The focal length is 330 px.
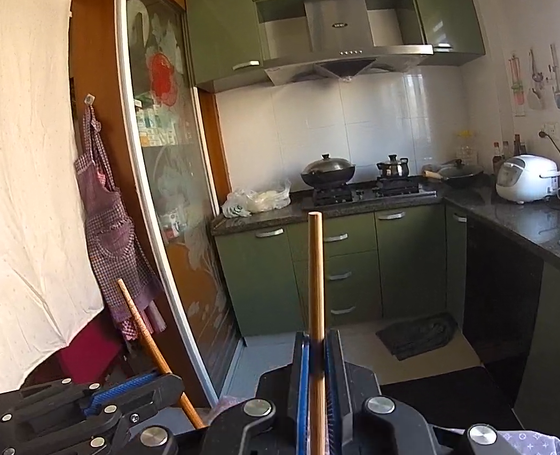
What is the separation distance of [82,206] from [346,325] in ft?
5.166

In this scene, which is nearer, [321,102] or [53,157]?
[53,157]

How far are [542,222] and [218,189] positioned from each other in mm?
1759

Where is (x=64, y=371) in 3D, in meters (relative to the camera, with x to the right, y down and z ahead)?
(-0.875, 0.534, 1.009)

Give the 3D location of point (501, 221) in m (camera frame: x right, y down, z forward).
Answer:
(0.832, -0.045, 1.044)

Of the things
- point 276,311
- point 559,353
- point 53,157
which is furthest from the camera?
point 276,311

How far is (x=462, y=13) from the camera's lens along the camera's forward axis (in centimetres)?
145.3

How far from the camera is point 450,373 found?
1.335 metres

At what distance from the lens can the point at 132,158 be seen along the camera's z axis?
1130 mm

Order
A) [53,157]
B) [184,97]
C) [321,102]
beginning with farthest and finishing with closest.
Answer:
[321,102] → [184,97] → [53,157]

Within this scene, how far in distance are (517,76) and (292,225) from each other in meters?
1.544

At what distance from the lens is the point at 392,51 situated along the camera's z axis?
4.942ft

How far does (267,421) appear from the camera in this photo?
72mm

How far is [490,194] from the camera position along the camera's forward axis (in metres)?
1.448

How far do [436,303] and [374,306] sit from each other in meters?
0.391

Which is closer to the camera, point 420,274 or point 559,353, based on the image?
point 559,353

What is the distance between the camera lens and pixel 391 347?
1.663 metres

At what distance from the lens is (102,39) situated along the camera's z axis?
105.6 centimetres

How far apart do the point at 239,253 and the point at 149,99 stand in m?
0.948

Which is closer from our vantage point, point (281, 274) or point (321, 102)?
point (281, 274)

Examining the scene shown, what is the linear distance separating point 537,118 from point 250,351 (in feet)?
7.017

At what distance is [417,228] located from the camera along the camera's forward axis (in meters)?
1.653

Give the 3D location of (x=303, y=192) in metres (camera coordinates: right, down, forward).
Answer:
(0.153, -0.233, 2.175)
